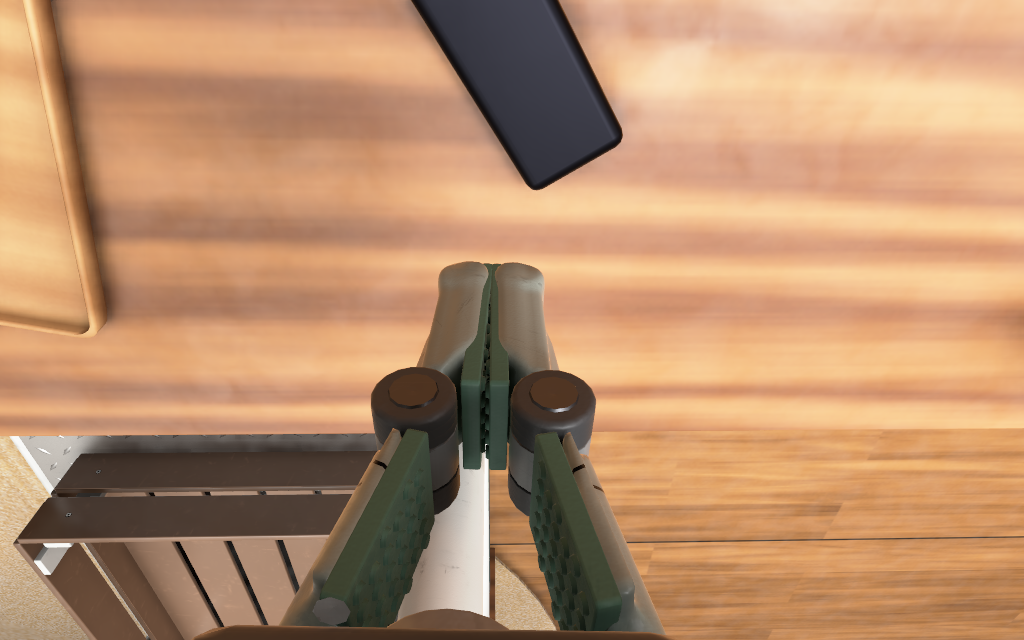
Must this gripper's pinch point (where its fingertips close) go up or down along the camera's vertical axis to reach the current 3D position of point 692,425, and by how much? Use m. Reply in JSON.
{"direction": "down", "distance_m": 0.066}

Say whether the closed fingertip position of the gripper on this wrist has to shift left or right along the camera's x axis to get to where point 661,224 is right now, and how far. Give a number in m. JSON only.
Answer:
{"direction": "right", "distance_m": 0.082}

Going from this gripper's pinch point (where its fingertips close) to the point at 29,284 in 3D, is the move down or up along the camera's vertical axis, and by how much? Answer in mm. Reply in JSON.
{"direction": "up", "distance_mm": 22}

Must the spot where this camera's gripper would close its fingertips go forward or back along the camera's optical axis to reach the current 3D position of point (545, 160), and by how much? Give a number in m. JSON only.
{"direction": "forward", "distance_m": 0.126}

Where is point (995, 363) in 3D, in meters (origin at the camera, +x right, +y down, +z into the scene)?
(0.300, 0.027, 0.361)

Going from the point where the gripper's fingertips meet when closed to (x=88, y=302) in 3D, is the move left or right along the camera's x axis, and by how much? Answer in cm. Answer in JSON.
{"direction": "left", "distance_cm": 21.2}

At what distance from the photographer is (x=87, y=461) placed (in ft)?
2.301

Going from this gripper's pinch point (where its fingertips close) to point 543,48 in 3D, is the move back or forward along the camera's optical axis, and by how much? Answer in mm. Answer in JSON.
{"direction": "forward", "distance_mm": 99}

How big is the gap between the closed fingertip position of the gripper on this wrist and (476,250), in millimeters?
173

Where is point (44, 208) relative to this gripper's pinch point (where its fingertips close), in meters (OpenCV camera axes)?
(-0.219, -0.057, 0.142)

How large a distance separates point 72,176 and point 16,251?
0.210 feet

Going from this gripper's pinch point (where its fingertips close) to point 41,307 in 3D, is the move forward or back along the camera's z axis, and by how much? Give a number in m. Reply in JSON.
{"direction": "forward", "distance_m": 0.175}

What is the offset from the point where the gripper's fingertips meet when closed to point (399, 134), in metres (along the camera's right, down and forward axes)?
(-0.047, -0.089, 0.132)

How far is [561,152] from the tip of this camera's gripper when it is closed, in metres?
0.150

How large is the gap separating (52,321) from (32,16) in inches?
6.29

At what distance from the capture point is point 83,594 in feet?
2.350

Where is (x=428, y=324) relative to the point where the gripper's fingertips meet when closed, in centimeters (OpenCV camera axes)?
(-4.2, -0.1, 19.5)

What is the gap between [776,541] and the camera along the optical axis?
1278mm

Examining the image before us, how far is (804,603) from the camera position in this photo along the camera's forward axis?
4.711 ft

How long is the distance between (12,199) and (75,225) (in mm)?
33
